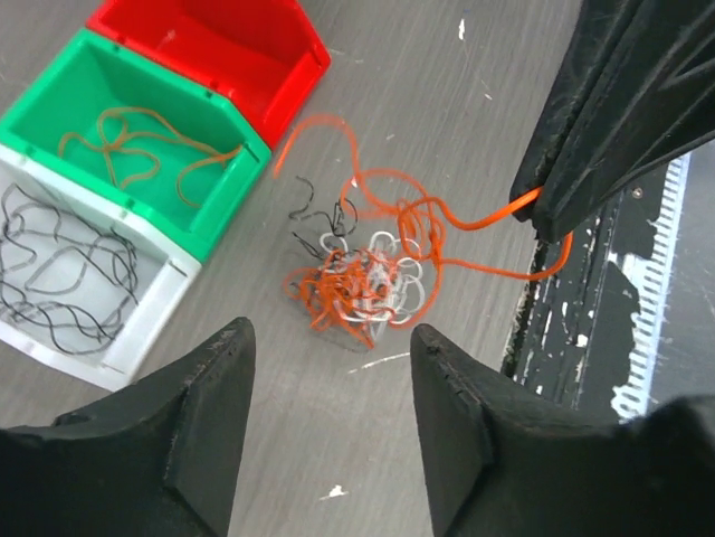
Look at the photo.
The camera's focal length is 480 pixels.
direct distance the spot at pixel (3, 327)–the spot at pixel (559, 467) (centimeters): 37.6
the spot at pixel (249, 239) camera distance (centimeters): 44.3
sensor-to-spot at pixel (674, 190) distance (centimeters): 52.6
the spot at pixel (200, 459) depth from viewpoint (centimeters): 8.9
